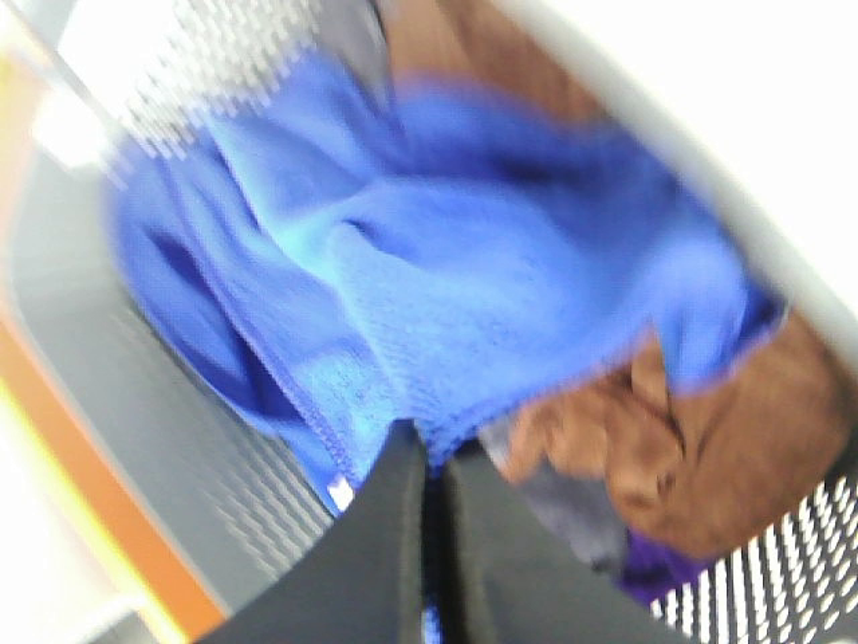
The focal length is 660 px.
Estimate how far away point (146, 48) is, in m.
0.326
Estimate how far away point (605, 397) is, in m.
0.342
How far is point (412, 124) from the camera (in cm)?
34.3
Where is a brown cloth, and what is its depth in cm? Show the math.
Location: (711, 466)
Opposite edges: (640, 352), (740, 544)
Size in the image = √((740 − 640)² + (544 − 352)²) = 216 px
Physical size ≈ 10.3 cm
Depth = focal length × physical size ÷ size in the image = 660 × 10.3 ÷ 216 = 31.5 cm
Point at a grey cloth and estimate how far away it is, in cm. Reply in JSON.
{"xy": [573, 506], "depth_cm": 34.2}
